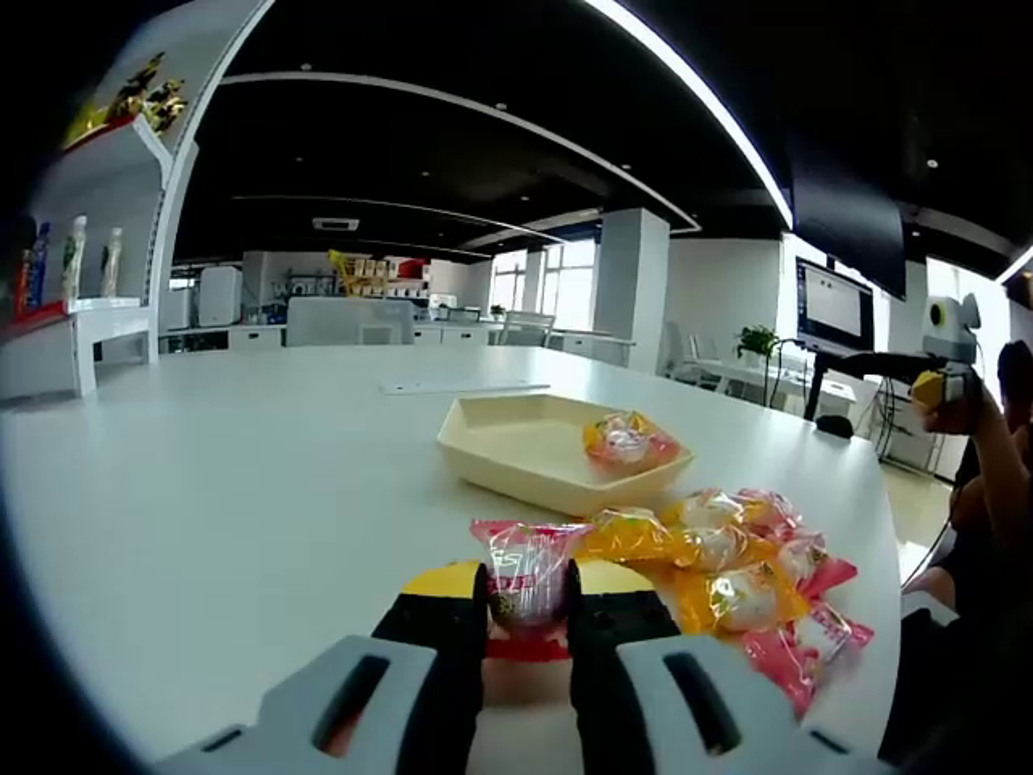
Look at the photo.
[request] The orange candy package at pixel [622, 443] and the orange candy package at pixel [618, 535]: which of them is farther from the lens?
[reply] the orange candy package at pixel [622, 443]
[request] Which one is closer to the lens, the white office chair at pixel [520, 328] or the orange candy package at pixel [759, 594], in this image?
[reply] the orange candy package
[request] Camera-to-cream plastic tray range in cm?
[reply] 30.5 cm
